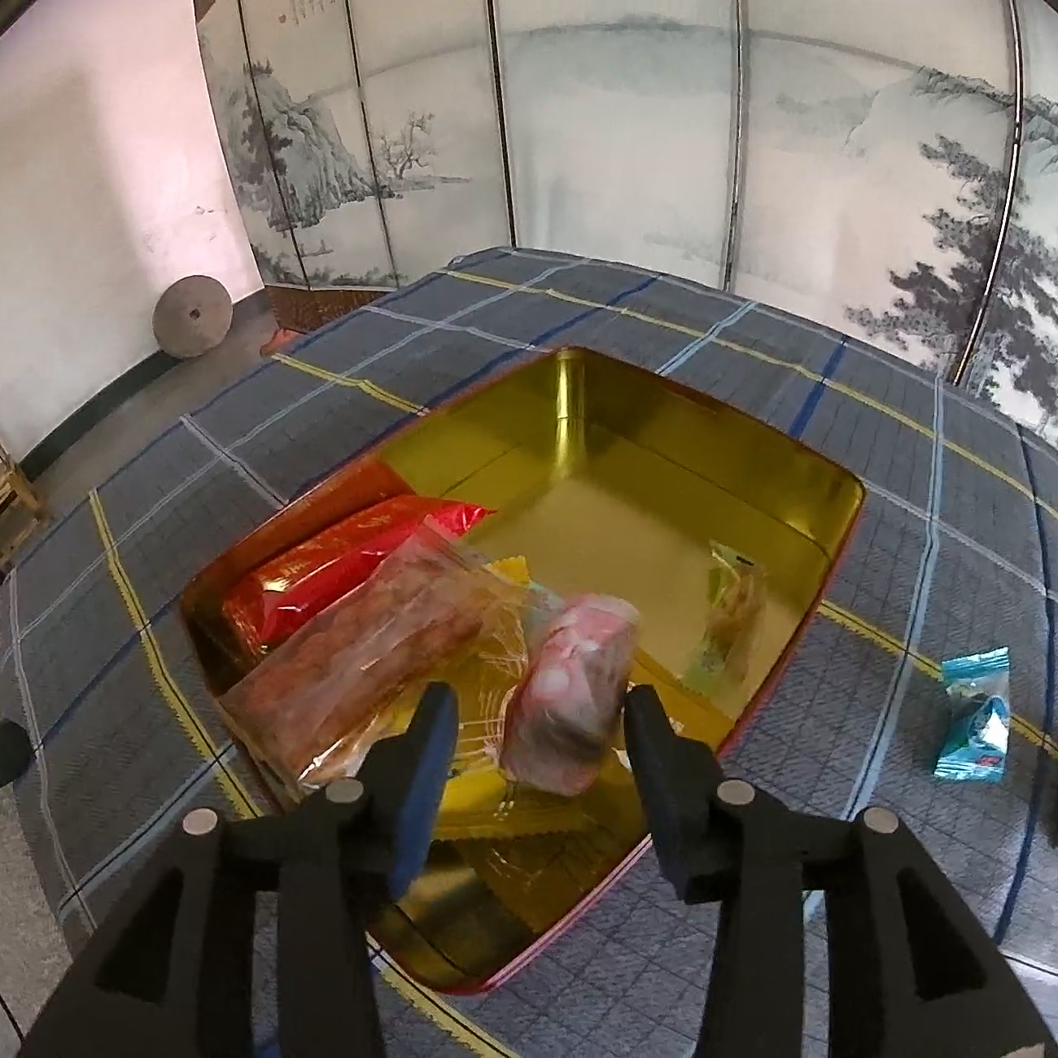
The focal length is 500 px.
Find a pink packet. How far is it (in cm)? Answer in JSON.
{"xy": [573, 692], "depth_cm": 10.4}
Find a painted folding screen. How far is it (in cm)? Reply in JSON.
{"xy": [630, 163], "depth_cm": 74.0}
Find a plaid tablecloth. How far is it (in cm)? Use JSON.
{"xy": [915, 456], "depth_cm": 26.7}
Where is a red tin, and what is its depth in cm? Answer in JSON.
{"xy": [833, 522], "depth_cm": 19.8}
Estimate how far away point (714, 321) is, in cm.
39.3
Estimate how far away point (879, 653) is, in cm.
18.1
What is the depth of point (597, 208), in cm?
84.9
